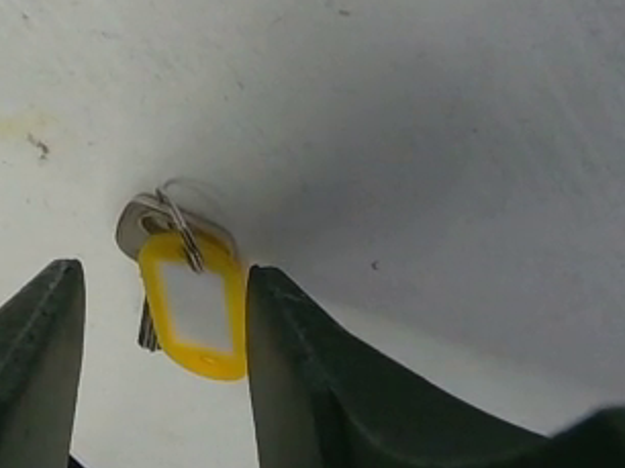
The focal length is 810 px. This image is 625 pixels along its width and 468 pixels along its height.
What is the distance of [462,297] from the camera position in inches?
5.62

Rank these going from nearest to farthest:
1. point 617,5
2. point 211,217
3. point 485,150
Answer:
point 617,5 → point 485,150 → point 211,217

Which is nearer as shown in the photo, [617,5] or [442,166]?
[617,5]

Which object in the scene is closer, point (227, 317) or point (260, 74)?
point (260, 74)

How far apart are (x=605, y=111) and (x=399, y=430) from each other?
0.184 feet

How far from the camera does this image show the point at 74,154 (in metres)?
0.151

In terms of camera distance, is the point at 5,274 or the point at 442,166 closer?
the point at 442,166

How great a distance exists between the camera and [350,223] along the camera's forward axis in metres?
0.139

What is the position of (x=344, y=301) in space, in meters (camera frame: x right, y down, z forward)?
(0.005, 0.012, 0.155)

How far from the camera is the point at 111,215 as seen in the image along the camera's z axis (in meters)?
0.162

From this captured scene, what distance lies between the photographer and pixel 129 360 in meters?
0.202

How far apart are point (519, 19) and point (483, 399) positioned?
0.269 feet

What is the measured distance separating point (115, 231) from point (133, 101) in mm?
36

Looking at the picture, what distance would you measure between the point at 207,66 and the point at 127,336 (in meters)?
0.090

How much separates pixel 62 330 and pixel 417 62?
0.063 m

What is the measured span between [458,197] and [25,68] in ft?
0.257

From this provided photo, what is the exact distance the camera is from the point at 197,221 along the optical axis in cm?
15.2

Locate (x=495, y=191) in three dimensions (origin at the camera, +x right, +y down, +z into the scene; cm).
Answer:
(2.6, -0.7, 12.4)

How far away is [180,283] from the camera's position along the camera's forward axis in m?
0.162

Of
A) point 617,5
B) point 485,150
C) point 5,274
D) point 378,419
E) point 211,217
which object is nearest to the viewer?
point 378,419

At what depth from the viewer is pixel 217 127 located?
0.134 meters

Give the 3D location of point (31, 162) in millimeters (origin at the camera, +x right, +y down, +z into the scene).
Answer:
(-57, -14, 158)

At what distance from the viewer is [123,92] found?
0.443ft
